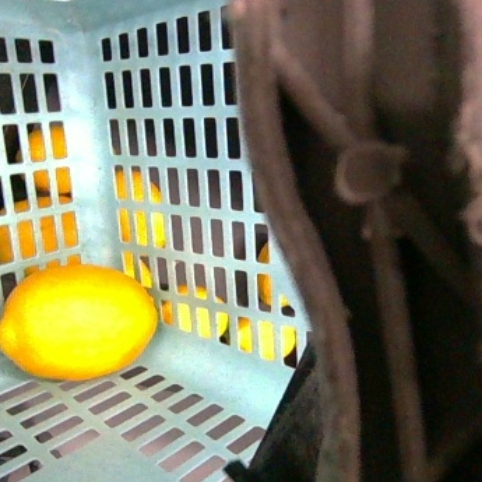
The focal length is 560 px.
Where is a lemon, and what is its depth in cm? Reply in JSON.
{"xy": [76, 322], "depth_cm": 29.0}
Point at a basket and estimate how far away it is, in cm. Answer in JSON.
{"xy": [122, 9], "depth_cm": 29.2}
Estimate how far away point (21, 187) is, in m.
0.315
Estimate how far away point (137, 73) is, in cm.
30.1
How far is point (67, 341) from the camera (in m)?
0.289
